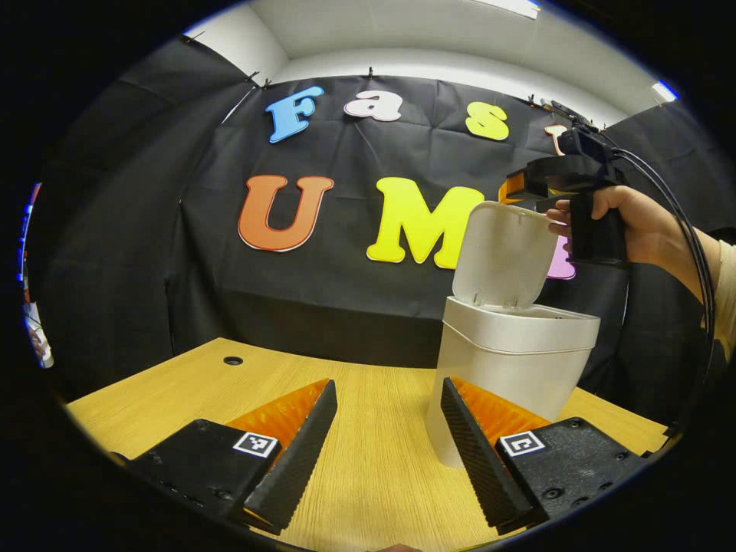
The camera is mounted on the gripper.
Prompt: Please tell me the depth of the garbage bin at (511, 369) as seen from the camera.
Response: 188 millimeters

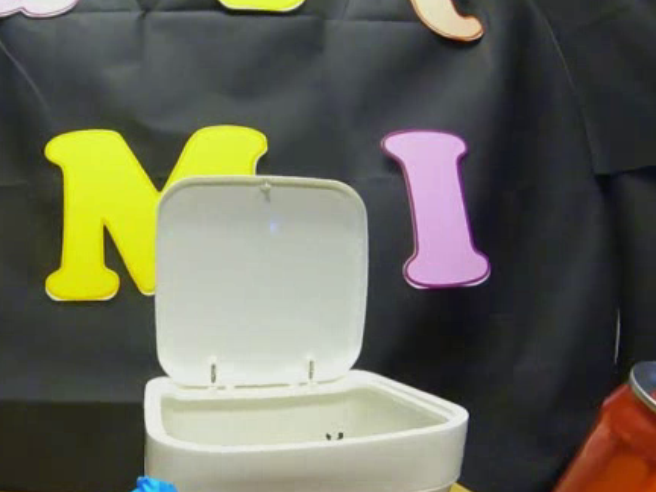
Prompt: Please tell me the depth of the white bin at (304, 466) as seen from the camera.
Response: 194 millimeters

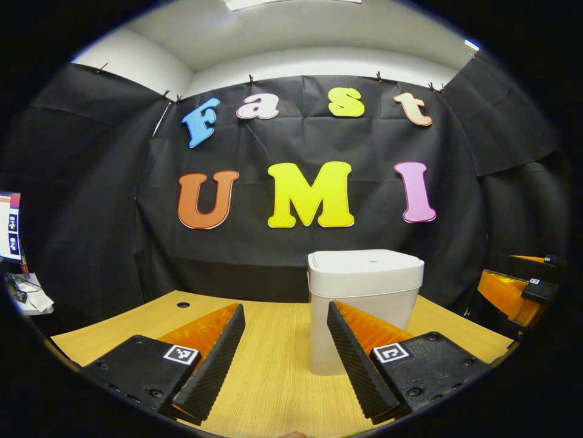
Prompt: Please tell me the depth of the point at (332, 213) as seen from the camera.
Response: 690 millimeters

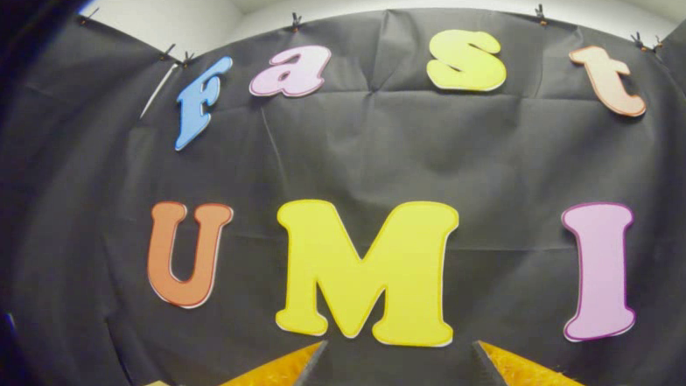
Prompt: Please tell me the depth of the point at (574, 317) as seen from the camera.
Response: 313 millimeters

